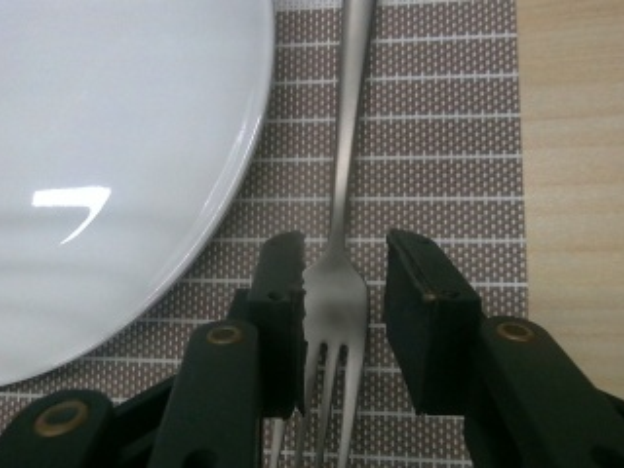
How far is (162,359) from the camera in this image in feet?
0.435

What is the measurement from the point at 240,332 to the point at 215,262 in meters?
0.065

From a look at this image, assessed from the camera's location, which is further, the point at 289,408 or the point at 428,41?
the point at 428,41

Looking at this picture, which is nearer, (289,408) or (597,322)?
(289,408)

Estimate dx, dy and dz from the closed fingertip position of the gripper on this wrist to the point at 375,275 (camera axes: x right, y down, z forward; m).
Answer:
(0.011, 0.004, 0.016)

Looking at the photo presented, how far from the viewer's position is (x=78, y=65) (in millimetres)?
139

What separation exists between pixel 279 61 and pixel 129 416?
0.370ft

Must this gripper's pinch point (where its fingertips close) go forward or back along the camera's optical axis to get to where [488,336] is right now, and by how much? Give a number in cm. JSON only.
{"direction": "back", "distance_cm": 4.3}

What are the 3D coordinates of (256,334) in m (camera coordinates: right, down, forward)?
(-0.009, 0.017, 0.071)

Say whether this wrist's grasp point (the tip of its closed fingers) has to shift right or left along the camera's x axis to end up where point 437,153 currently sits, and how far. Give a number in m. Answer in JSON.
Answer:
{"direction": "right", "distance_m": 0.031}

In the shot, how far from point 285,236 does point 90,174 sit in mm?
78

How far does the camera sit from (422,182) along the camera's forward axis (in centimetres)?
13.0

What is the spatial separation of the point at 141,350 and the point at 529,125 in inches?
5.47

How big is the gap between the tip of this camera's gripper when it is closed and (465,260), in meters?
0.040

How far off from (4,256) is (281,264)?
106 mm

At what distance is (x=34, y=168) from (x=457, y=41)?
142 millimetres

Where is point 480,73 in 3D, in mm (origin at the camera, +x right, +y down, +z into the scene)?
(52, -50, 131)

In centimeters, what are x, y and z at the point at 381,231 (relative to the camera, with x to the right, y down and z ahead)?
(2.1, -0.1, 12.9)

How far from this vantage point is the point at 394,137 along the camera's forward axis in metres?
0.131

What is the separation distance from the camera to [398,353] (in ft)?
0.296

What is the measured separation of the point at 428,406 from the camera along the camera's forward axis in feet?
0.256

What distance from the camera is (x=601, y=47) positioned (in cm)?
12.8

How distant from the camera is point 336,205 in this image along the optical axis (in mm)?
128

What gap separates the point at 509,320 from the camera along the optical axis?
0.074 meters

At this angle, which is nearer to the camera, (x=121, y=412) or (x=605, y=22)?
(x=121, y=412)
